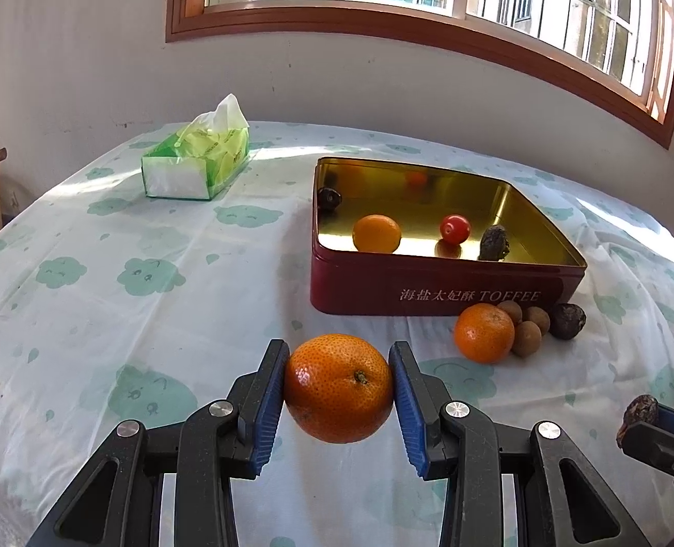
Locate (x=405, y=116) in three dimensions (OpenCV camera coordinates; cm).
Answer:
(16.5, -37.6, 68.6)

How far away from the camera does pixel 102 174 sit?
1.238 ft

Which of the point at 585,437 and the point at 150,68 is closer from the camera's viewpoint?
the point at 585,437

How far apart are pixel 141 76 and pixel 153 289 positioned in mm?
863

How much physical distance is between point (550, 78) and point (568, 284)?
67.1 cm

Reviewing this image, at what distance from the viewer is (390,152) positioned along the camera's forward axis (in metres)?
0.516

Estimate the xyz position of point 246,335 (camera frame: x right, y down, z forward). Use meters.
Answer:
(-0.057, 0.040, 0.194)

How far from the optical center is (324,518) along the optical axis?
0.372 feet

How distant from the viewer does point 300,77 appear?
25.95 inches

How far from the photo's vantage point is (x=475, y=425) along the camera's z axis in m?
0.070

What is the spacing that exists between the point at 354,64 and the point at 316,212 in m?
0.603

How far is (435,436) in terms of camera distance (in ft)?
0.232

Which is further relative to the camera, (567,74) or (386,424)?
(567,74)

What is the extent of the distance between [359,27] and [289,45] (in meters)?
0.172

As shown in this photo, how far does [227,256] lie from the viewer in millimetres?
254

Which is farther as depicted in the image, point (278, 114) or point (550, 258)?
point (278, 114)

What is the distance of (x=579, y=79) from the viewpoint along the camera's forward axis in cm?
51.2

